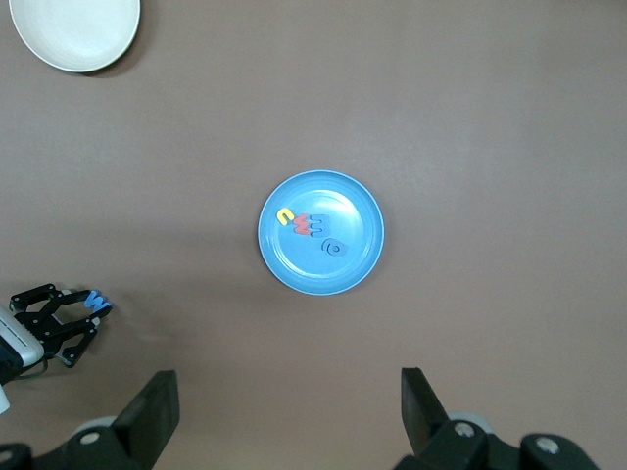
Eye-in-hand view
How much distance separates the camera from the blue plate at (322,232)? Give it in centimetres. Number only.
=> 61.2
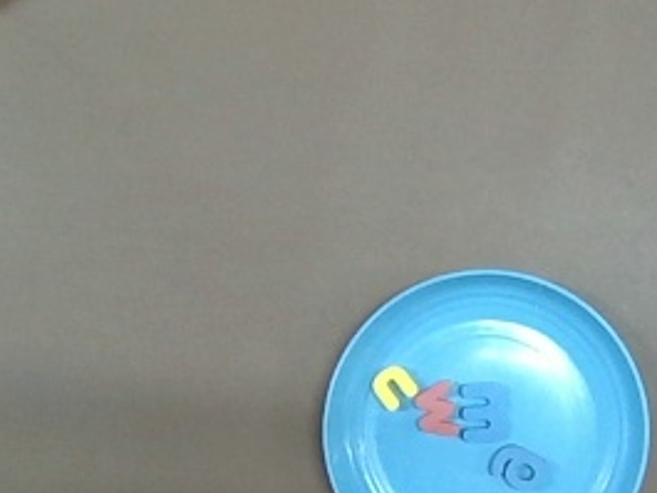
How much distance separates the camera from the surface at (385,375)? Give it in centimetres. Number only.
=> 59.4
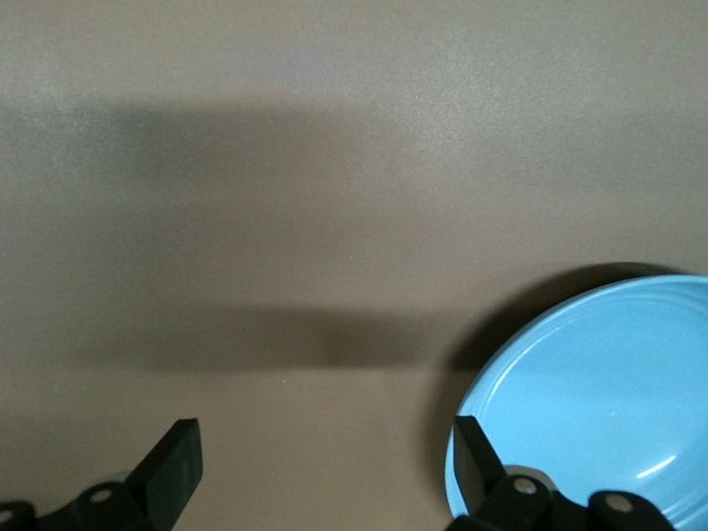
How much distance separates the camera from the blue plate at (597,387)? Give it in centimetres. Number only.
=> 23.0
